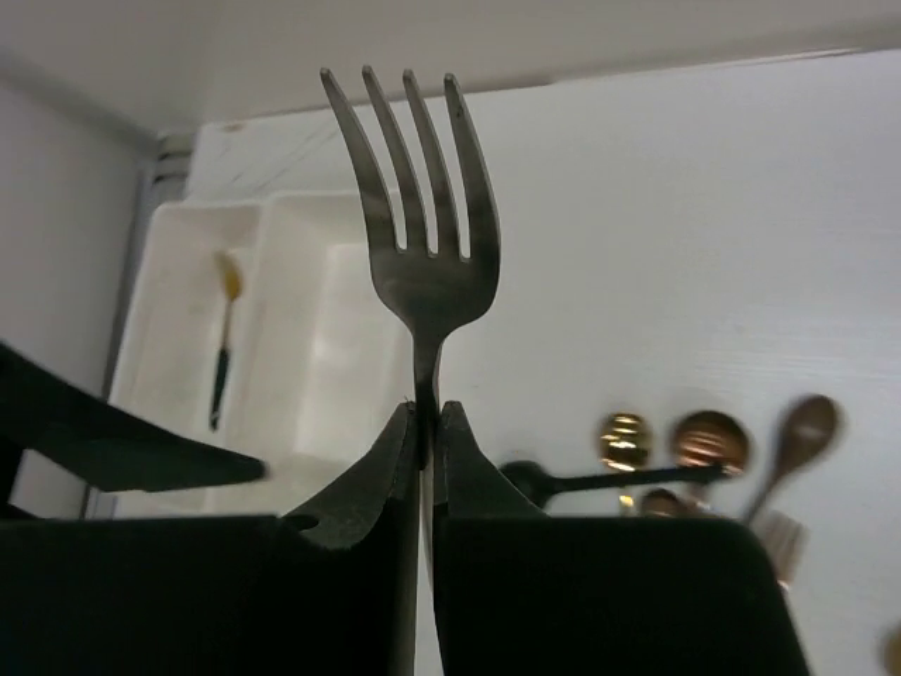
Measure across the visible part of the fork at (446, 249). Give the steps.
Physical size ≈ 3.2 cm
Opposite edges: (371, 269), (499, 236)
Apparent size = sqrt((499 - 371)^2 + (269 - 236)^2) = 132 px
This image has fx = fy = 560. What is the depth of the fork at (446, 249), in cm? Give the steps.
Depth = focal length * physical size / apparent size = 560 * 3.2 / 132 = 13.6 cm
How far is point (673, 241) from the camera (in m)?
0.426
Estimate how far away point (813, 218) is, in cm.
39.3
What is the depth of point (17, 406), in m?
0.190
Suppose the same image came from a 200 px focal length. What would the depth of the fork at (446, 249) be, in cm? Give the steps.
Depth = focal length * physical size / apparent size = 200 * 3.2 / 132 = 4.8 cm
